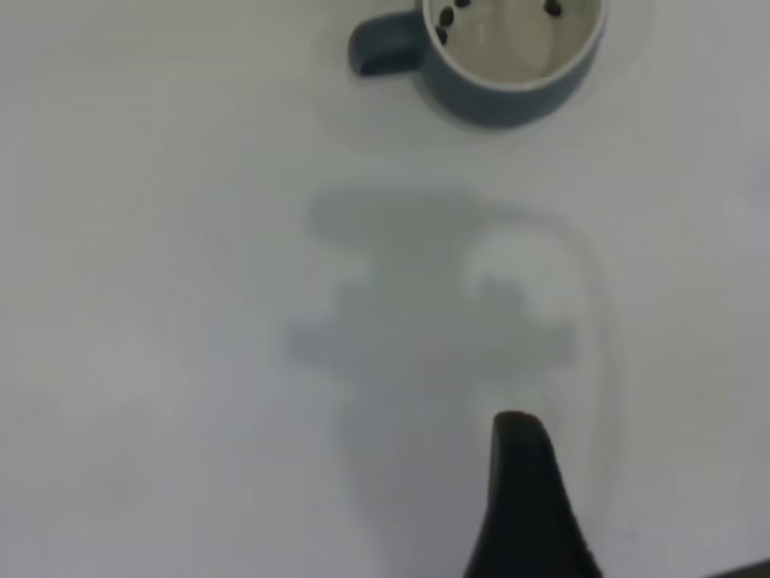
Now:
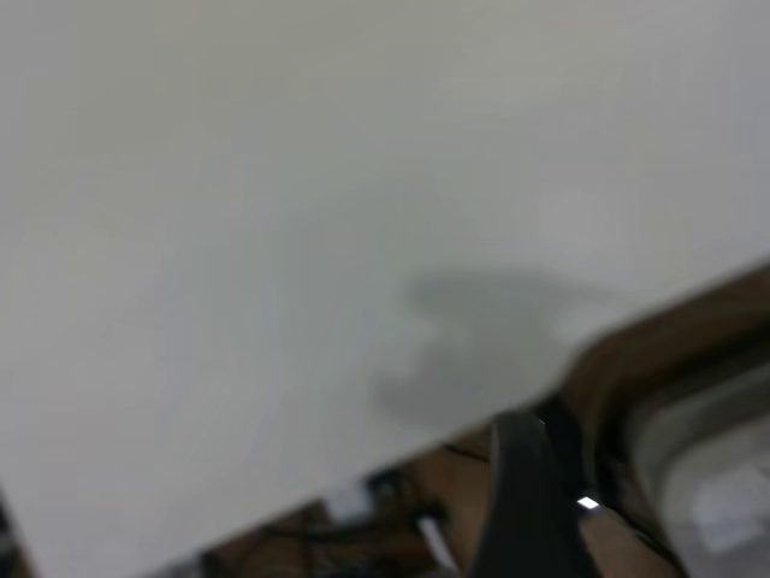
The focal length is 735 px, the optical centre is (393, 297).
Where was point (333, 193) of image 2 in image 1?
[403, 348]
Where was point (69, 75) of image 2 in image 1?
[86, 147]
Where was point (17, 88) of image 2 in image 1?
[14, 150]
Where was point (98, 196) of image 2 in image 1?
[104, 303]
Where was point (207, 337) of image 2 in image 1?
[219, 495]
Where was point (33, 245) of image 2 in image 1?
[10, 348]
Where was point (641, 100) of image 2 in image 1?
out of view
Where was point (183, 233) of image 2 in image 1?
[208, 365]
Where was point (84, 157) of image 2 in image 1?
[93, 252]
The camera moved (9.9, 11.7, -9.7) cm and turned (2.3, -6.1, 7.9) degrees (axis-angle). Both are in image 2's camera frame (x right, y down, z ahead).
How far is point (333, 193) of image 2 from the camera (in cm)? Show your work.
Same point in image 1: (403, 348)
Lens distortion: small
Without the rotation = (403, 348) rotated by (-2.3, 6.1, -7.9) degrees = (491, 371)
Disparity in y = 371 - 193 = 178 px
Pixels from centre = 371 - 297 = 74 px
Depth = (focal length * move down - pixels from centre * move ahead) / disparity = (735 * 11.7 - 74 * (-9.7)) / 178 = (8599.5 - (-717.8)) / 178 = 9317.3 / 178 = 52.3 cm
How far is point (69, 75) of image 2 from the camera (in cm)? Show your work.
Same point in image 1: (86, 147)
Lens distortion: small
Without the rotation = (86, 147) rotated by (-2.3, 6.1, -7.9) degrees = (161, 219)
Disparity in y = 219 - 75 = 144 px
Pixels from centre = 219 - 297 = -78 px
Depth = (focal length * move down - pixels from centre * move ahead) / disparity = (735 * 11.7 - (-78) * (-9.7)) / 144 = (8599.5 - 756.6) / 144 = 7842.9 / 144 = 54.5 cm
